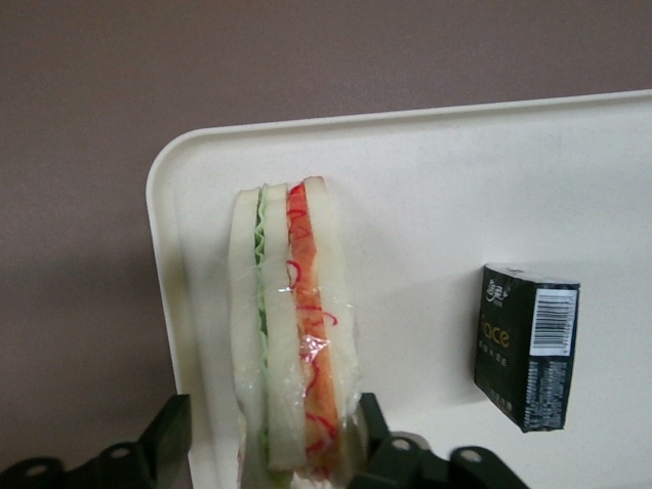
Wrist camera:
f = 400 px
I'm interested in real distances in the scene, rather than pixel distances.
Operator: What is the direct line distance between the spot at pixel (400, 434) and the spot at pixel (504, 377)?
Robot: I'd say 3.0 in.
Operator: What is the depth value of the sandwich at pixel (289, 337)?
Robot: About 5.7 in from the camera.
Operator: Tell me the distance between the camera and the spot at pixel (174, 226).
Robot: Estimated at 8.5 in.
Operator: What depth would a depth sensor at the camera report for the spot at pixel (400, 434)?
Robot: The depth is 9.3 in.
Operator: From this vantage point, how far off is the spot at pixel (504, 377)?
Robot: The depth is 7.7 in.
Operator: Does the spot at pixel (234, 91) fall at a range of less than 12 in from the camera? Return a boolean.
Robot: True
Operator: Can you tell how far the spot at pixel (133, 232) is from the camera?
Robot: The spot at pixel (133, 232) sits about 8.6 in away.
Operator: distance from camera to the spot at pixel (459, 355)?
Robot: Around 9.3 in.
